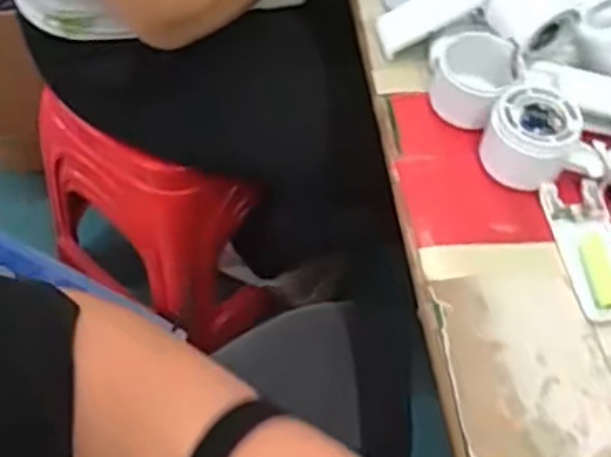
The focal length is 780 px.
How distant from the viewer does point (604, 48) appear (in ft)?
1.946

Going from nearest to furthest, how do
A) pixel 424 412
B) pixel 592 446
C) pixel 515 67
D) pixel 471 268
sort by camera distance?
pixel 592 446 < pixel 471 268 < pixel 515 67 < pixel 424 412

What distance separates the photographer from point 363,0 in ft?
2.266

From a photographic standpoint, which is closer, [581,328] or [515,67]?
[581,328]

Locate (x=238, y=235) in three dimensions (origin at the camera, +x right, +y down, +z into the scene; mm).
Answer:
(-90, 9, 1048)

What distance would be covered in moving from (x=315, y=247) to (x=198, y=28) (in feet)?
1.253

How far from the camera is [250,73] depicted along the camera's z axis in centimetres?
78.6

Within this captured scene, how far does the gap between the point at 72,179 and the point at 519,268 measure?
0.682 metres

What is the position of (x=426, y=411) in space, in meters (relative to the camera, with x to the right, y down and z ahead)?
(0.099, 0.150, 0.661)

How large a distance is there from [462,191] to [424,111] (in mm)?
81

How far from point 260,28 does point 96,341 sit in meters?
0.473

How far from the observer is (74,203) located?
123.2cm

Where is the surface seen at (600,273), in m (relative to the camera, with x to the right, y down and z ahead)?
(0.188, 0.028, 0.514)

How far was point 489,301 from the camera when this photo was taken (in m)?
0.504

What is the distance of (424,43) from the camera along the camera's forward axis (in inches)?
24.28

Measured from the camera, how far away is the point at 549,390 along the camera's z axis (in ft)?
1.559

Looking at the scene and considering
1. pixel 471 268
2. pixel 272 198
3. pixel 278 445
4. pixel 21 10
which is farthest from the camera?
pixel 272 198

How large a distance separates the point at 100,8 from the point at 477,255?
17.49 inches

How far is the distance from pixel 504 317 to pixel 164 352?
0.692 feet

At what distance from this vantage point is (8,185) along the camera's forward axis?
1.472m

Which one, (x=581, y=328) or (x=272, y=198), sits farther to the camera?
(x=272, y=198)

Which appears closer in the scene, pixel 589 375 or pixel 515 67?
pixel 589 375

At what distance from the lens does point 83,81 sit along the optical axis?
81.5cm
